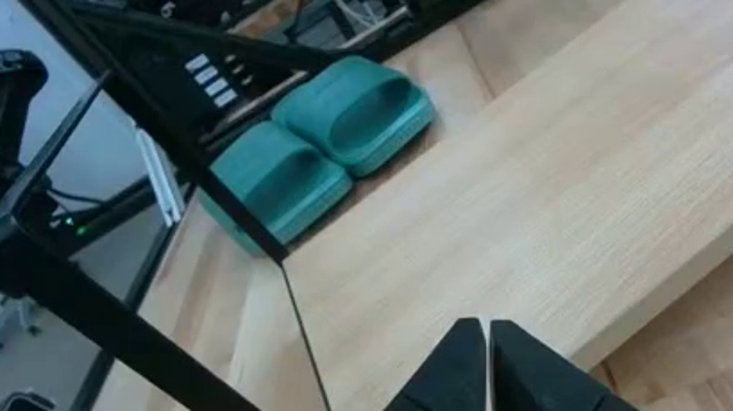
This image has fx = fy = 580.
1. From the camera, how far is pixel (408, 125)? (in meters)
0.480 m
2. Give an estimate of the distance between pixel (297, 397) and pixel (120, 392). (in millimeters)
198 mm
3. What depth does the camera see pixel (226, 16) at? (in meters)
1.918 m
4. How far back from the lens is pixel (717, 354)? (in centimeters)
19.4 cm
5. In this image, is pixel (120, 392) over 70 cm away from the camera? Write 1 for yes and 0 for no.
0
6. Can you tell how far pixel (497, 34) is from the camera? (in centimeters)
56.4 cm
